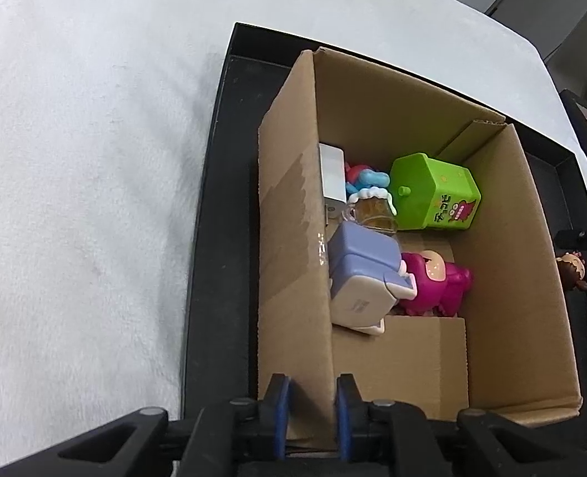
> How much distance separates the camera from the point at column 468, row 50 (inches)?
In camera coordinates, the point at column 468, row 50 has a depth of 19.6 inches.
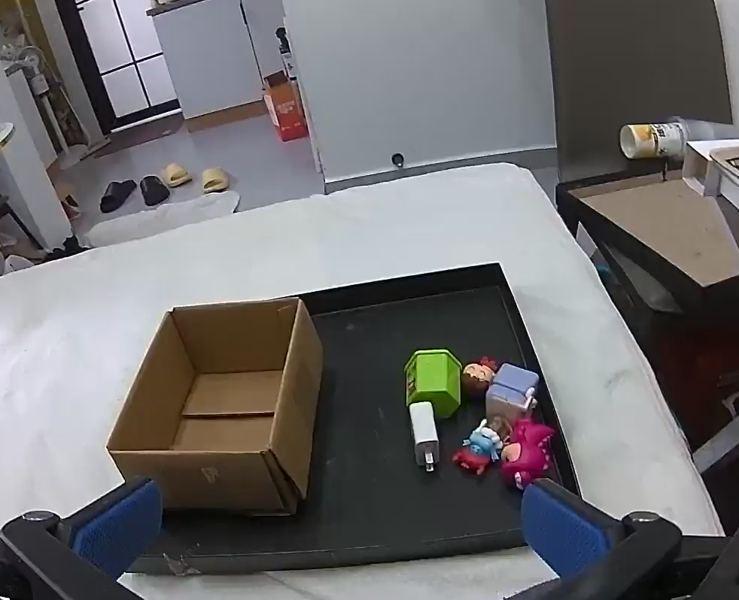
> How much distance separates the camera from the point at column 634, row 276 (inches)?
In camera coordinates, the point at column 634, row 276 has a depth of 26.8 inches.
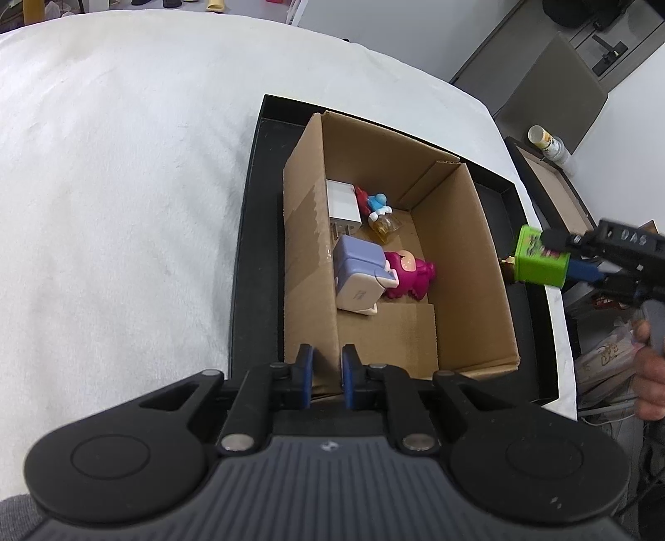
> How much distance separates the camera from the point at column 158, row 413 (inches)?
In camera coordinates, the point at column 158, row 413 has a depth of 2.4 inches.
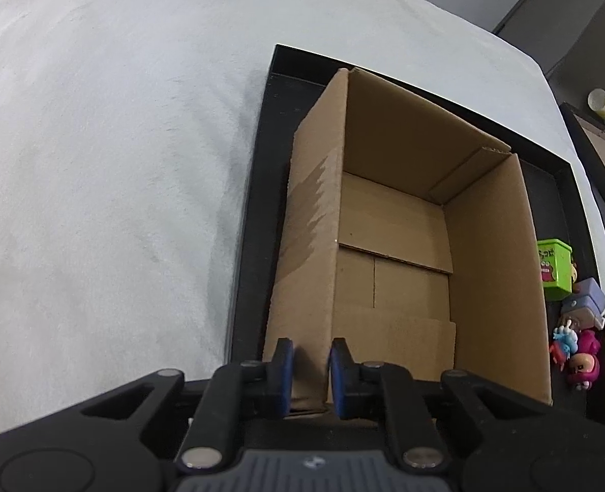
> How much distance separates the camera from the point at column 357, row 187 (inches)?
In camera coordinates, the point at column 357, row 187 has a depth of 11.3 inches.
